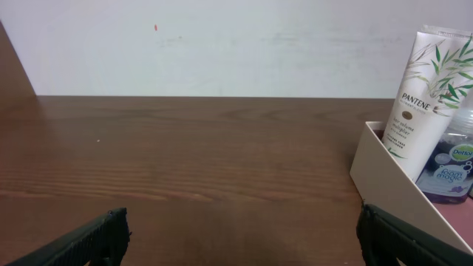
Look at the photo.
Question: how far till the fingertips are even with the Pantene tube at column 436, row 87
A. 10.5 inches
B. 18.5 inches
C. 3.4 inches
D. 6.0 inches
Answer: D

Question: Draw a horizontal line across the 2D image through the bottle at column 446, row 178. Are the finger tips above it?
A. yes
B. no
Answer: B

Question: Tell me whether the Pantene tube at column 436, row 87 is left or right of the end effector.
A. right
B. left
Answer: A

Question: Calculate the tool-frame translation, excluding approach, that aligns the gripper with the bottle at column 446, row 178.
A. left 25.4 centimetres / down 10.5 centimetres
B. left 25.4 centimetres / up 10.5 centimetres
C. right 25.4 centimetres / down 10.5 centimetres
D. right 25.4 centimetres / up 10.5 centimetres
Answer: C

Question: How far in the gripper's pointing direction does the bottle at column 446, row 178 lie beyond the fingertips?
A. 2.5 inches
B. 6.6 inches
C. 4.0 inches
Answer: B

